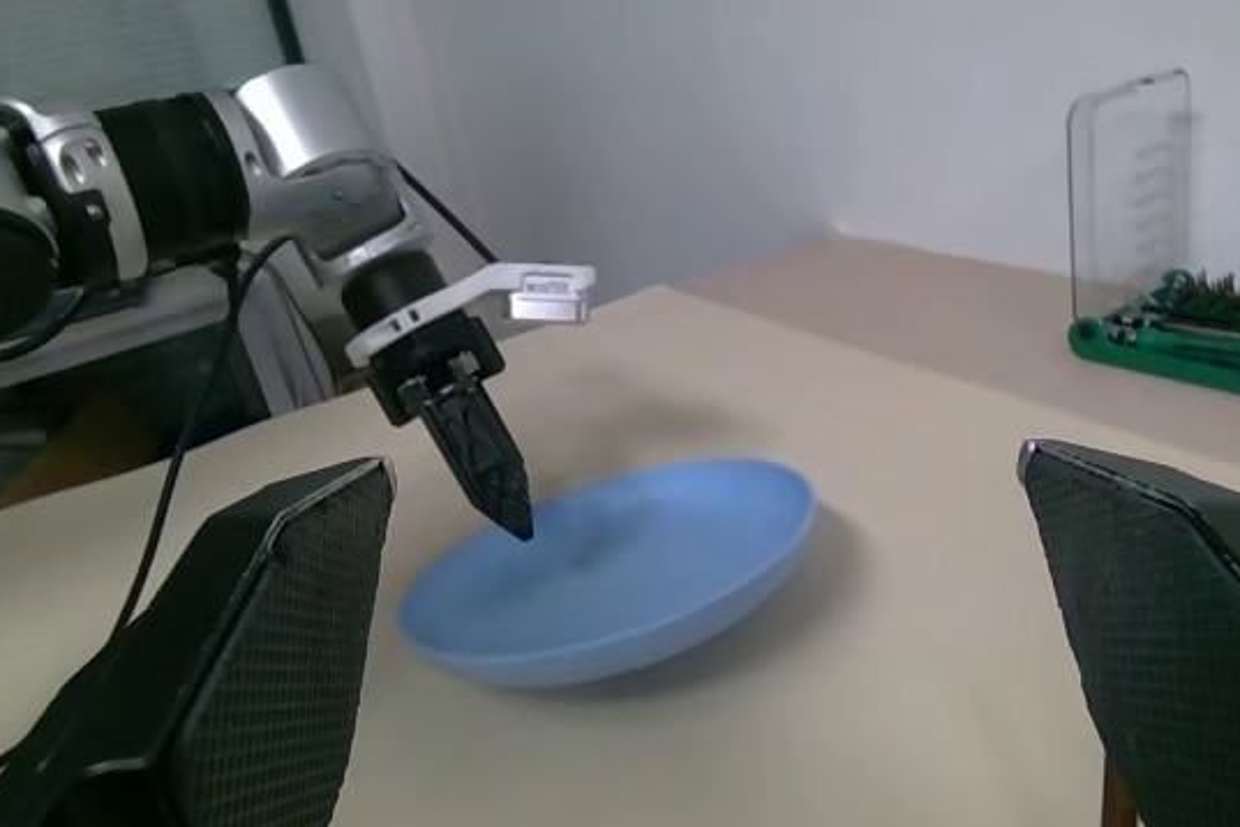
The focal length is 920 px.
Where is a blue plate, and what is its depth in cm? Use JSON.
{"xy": [615, 574], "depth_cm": 42.9}
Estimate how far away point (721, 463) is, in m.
0.460
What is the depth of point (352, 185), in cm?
39.9
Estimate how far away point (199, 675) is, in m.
0.059
